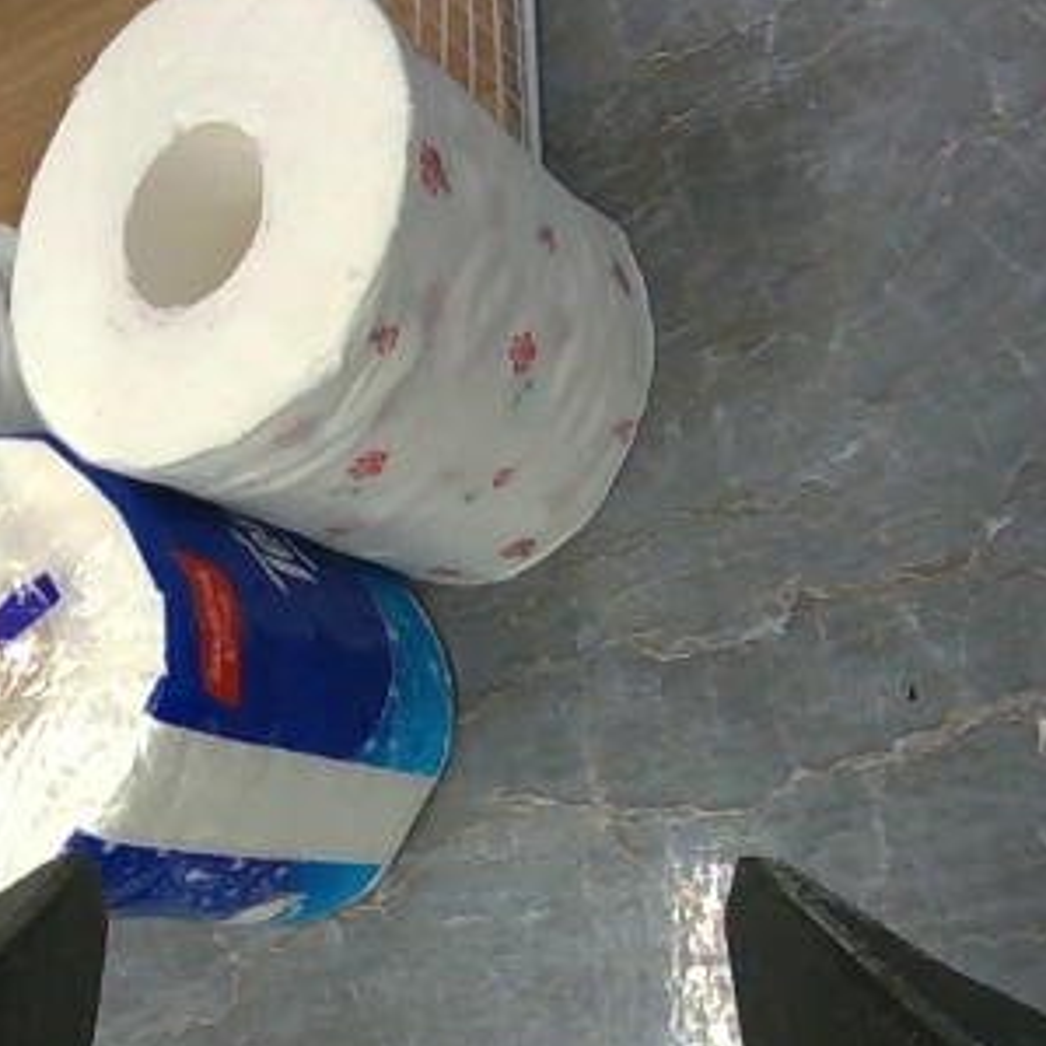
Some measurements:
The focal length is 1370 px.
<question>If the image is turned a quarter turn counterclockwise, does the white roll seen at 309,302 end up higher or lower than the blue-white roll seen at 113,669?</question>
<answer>Higher.</answer>
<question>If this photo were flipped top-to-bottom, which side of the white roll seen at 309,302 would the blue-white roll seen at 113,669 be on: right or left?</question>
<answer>Left.</answer>
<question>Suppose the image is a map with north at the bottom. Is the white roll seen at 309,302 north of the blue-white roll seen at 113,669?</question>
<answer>No.</answer>
